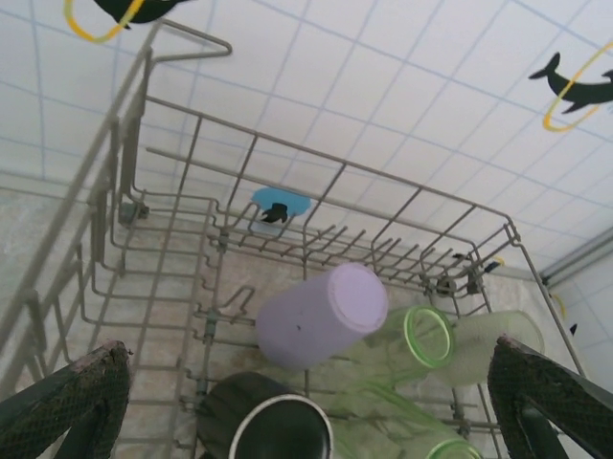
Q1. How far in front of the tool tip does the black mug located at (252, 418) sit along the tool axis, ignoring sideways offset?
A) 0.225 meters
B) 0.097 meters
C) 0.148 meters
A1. B

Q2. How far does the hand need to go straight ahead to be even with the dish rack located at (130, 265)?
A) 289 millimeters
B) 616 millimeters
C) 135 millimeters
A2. A

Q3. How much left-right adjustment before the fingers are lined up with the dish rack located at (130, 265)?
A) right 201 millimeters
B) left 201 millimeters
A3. B

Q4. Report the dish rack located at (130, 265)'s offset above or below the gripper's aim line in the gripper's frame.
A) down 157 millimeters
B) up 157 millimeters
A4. A

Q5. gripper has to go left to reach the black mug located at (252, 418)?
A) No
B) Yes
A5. B

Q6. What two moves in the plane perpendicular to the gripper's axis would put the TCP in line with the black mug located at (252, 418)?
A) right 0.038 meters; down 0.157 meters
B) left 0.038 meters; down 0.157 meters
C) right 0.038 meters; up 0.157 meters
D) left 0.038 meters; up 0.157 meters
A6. B

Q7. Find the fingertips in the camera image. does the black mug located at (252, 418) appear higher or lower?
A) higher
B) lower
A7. B

